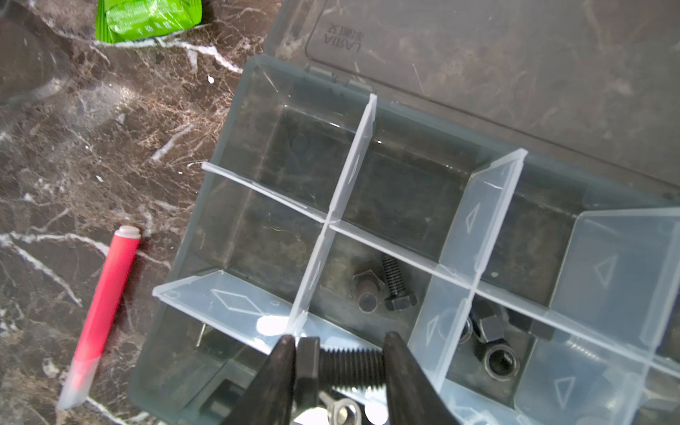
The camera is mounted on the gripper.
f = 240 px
The black screw at (350, 367) sits, compared with the red pen at (103, 312), to the right in the photo.
Judged by distance to the camera, the red pen at (103, 312) versus the black screw at (350, 367) is farther.
